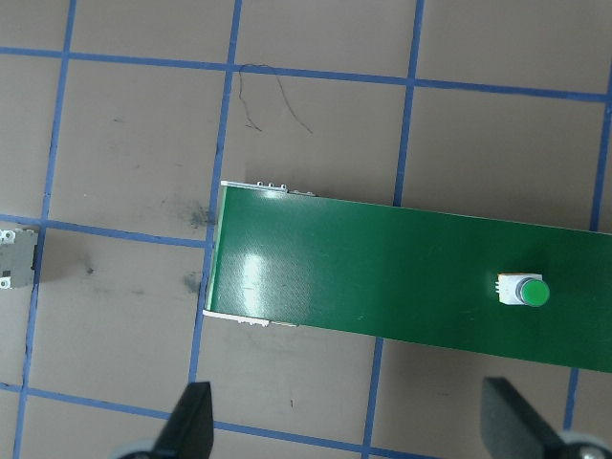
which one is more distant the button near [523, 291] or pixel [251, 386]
pixel [251, 386]
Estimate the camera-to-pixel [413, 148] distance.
570 mm
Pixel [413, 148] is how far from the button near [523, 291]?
225 mm
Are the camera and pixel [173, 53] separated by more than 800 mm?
no
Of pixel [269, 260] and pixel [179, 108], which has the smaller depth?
pixel [269, 260]
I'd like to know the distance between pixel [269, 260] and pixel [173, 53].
324 mm
